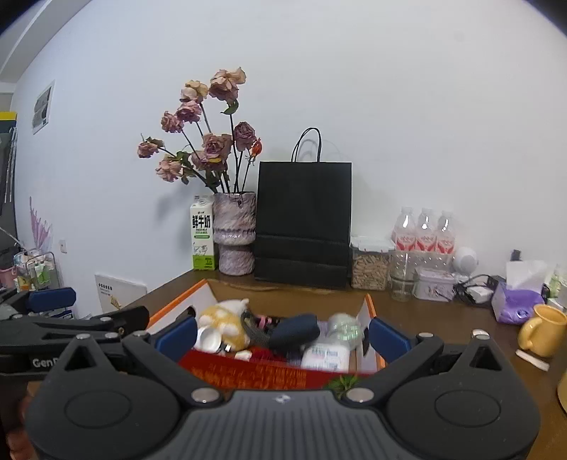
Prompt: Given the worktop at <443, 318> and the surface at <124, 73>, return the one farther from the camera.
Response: the surface at <124, 73>

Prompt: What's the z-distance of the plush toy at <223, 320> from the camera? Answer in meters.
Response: about 0.411 m

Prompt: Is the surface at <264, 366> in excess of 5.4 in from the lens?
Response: yes

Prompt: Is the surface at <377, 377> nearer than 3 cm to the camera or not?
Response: no

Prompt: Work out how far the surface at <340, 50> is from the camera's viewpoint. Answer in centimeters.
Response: about 61.3 cm

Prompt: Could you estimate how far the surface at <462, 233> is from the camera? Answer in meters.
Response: about 0.655 m

